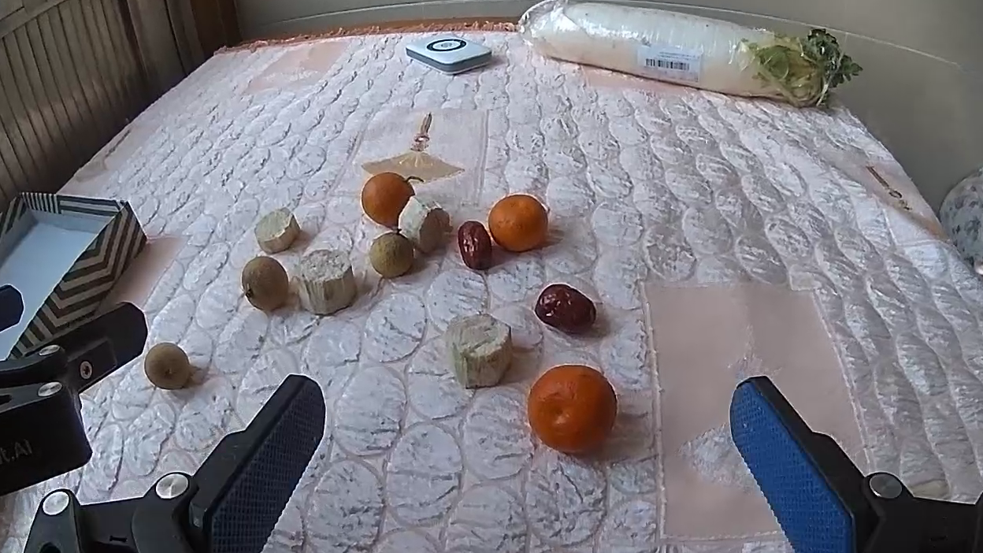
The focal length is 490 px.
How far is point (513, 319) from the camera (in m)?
0.23
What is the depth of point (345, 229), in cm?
28.9
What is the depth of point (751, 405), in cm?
9.7
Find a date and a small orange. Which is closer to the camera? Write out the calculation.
Date: pixel (561, 308), depth ≈ 22.2 cm
Small orange: pixel (570, 400), depth ≈ 16.8 cm
Compare the depths: 16.8 < 22.2
Answer: small orange
